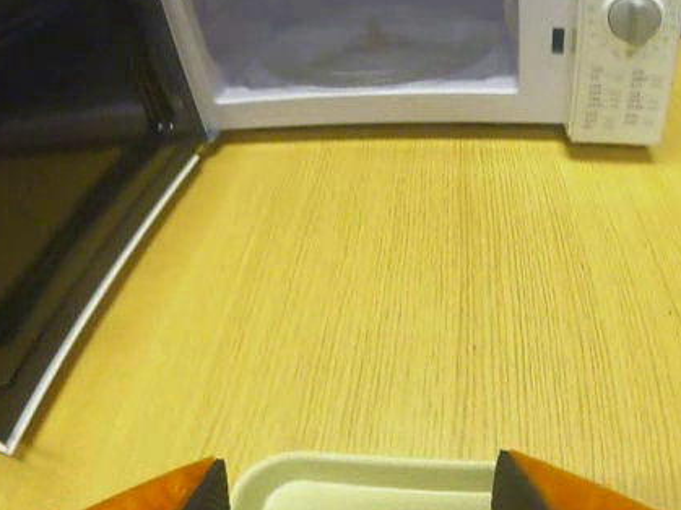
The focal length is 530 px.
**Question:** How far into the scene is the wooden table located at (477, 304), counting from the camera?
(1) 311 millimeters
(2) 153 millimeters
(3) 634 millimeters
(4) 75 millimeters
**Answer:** (1)

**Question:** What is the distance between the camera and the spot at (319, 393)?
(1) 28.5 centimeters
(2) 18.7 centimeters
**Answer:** (1)

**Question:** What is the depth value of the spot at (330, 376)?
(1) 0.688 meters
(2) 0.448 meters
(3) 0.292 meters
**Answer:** (3)

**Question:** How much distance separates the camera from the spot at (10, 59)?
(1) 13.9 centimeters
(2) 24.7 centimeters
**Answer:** (2)

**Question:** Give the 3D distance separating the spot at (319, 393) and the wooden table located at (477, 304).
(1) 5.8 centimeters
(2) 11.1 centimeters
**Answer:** (2)

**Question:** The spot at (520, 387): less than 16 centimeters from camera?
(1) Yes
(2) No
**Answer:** (2)

